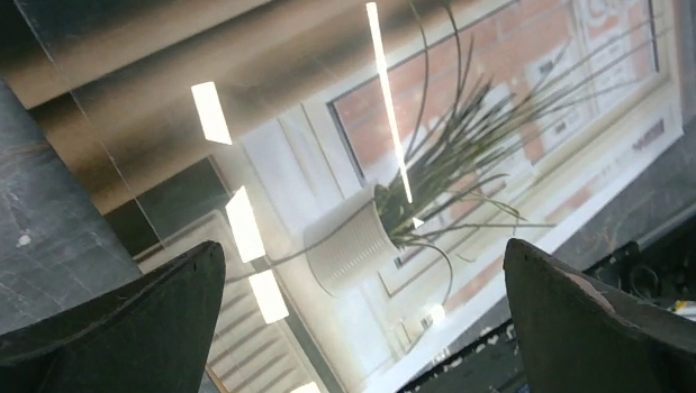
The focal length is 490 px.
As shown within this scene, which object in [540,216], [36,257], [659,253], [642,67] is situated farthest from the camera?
[659,253]

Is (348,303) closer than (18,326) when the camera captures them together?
No

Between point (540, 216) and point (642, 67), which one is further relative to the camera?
point (642, 67)

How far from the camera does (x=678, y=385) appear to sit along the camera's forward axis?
0.064 m

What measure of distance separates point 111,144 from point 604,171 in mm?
318

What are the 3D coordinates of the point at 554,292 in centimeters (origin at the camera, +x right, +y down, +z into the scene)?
(4.6, 2.1, 10.6)

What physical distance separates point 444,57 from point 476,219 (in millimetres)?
98

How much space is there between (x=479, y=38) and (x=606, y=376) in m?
0.218

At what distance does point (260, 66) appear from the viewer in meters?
0.208

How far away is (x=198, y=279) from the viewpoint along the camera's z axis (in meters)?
0.128

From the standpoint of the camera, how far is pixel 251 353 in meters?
0.233

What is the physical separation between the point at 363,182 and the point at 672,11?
293 mm

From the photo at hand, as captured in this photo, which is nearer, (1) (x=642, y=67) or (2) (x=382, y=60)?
(2) (x=382, y=60)

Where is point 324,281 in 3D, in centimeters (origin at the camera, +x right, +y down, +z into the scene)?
(-1.2, 4.3, 24.5)

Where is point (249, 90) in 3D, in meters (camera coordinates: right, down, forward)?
(-0.042, -0.045, 0.208)

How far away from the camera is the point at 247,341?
0.758 ft

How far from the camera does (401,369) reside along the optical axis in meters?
0.284

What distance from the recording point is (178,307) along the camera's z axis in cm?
11.4

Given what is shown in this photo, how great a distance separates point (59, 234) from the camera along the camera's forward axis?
0.187 m

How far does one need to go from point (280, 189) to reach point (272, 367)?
0.293 feet

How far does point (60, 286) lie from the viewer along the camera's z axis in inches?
7.51

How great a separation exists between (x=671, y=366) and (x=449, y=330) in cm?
24.0

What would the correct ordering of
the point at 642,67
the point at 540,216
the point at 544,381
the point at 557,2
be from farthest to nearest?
the point at 642,67, the point at 540,216, the point at 557,2, the point at 544,381
